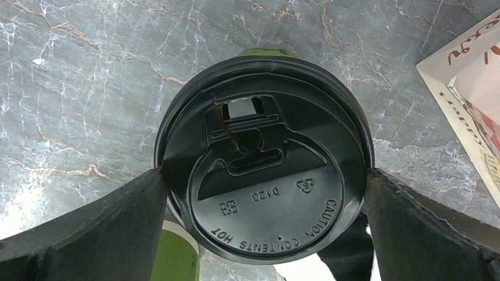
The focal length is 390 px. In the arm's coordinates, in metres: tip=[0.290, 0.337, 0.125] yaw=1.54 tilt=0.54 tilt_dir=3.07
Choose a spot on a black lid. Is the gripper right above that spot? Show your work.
Black lid: at (265, 157)
Going straight down, the gripper lands at: (264, 176)
Offset right in the picture ≈ 0.001 m
Offset up in the picture ≈ 0.011 m
Picture right, in the arm's axes = (cos(yaw), sin(yaw)) = (cos(1.54), sin(1.54)) = (0.031, 1.000)
Picture up, in the arm's axes = (-sin(yaw), cos(yaw)) = (-1.000, 0.031)
Move = offset right · picture right + offset up · picture up = 0.001 · (0.031, 1.000) + 0.011 · (-1.000, 0.031) = (-0.011, 0.001) m
New position = tip + move = (0.290, 0.337) + (-0.011, 0.001) = (0.279, 0.338) m
Distance to move = √((-0.011)² + 0.001²) = 0.011 m
Lined up (within 0.02 m)? 0.011 < 0.02, so yes
